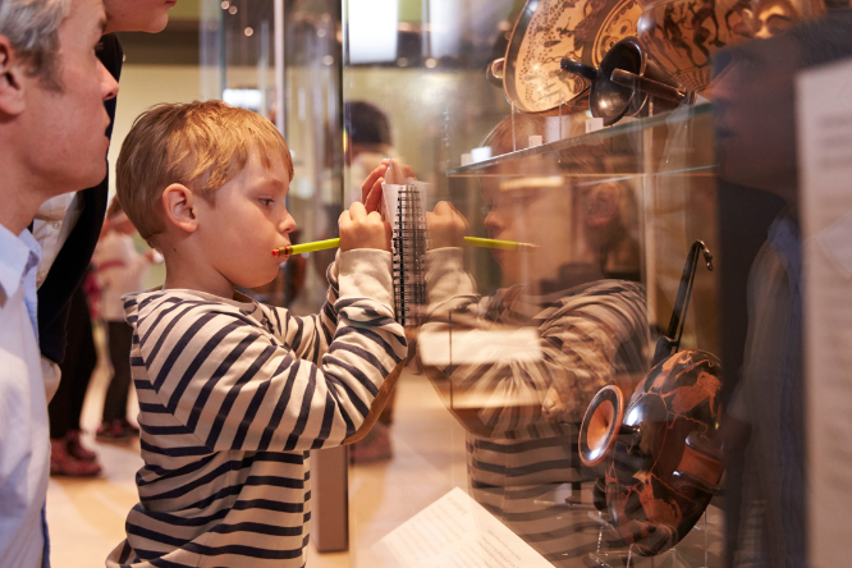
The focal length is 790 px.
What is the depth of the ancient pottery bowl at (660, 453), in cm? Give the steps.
Edges: (655, 365), (655, 554)
True span ≈ 16.0 cm
Apparent span = 554 − 365 = 189 px
Distance from the camera = focal length × true span / apparent span = 790 × 16.0 / 189 = 66.9 cm
